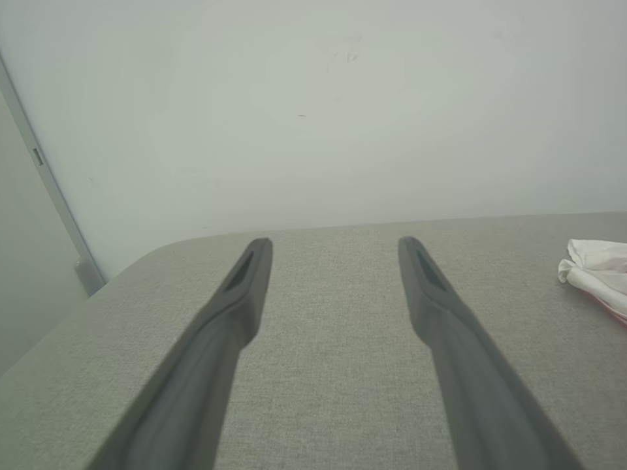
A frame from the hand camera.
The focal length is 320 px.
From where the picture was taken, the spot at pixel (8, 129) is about 0.694 metres away.
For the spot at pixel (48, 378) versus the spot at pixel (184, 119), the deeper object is the spot at pixel (184, 119).
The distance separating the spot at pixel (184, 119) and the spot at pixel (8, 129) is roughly 0.373 metres.
